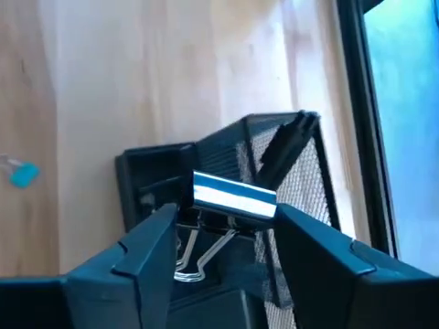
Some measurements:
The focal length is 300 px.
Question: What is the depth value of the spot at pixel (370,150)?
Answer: 34.9 cm.

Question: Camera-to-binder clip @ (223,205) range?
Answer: 9.4 cm.

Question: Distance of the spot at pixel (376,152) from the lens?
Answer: 34.6 cm.

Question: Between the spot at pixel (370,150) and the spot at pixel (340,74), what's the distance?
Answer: 9.7 cm.

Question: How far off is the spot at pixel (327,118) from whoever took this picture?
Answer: 33.9 cm.

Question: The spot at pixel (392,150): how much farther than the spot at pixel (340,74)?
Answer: 152.0 cm.

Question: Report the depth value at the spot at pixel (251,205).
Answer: 9.8 cm.

